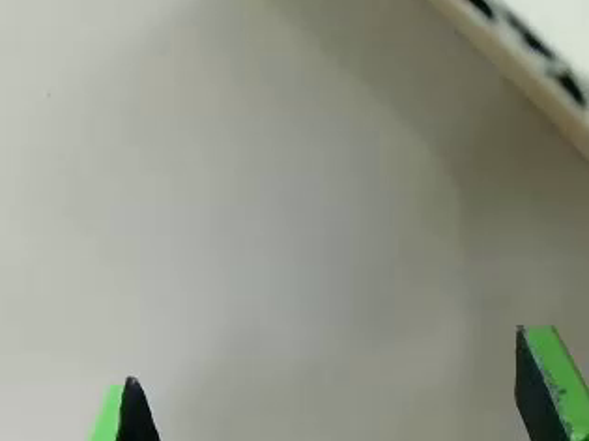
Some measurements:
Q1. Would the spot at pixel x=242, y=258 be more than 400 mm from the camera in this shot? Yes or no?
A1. No

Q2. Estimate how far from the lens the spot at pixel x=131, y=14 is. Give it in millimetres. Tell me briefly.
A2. 241 mm from the camera.

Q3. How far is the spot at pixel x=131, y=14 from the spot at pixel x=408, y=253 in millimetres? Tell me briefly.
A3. It's about 134 mm.

